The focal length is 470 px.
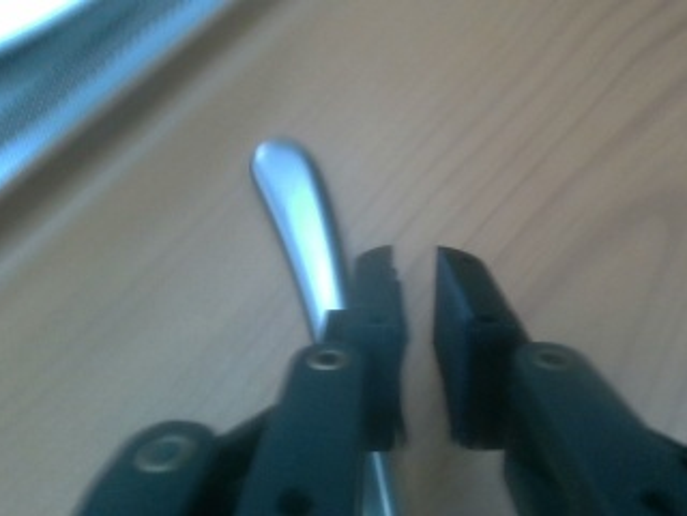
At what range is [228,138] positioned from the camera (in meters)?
0.140

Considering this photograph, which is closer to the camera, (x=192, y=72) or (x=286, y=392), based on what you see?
(x=286, y=392)

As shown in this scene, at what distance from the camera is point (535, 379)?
65 millimetres

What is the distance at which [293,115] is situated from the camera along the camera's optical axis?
14.2 centimetres

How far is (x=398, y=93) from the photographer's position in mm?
145

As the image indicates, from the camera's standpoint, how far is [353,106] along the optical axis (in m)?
0.144

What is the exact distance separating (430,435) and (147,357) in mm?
73

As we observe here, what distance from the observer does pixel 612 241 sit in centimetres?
12.9

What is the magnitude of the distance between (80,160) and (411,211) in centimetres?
9.4

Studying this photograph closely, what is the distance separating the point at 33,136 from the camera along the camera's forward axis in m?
0.145

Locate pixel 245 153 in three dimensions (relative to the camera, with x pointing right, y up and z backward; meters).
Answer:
(-0.028, 0.030, -0.138)

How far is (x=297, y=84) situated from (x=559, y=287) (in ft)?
0.323

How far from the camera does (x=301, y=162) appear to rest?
136mm

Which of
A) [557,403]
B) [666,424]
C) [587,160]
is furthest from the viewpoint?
[587,160]

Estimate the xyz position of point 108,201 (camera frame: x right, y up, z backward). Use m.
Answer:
(-0.065, 0.016, -0.133)

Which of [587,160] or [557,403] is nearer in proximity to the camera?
[557,403]

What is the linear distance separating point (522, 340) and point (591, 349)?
5.8 centimetres
